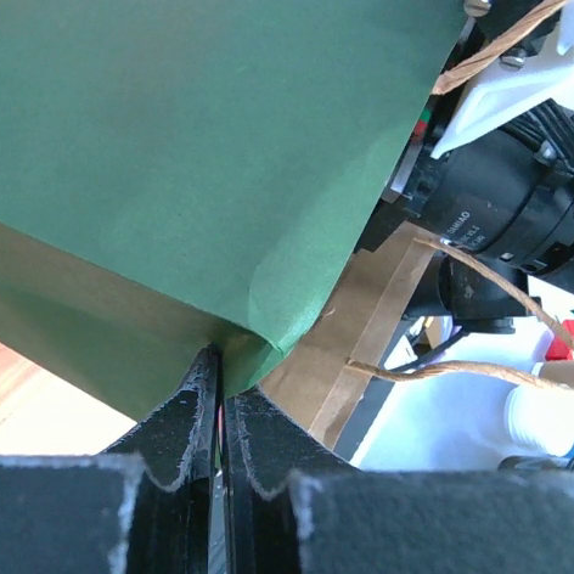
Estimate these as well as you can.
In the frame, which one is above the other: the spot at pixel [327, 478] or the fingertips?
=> In the frame, the fingertips are above the spot at pixel [327, 478].
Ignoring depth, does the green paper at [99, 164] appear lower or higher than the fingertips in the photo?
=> In the photo, the green paper at [99, 164] appears higher than the fingertips.
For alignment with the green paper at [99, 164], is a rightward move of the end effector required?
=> no
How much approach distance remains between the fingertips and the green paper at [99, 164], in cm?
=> The green paper at [99, 164]: 3.5 centimeters.
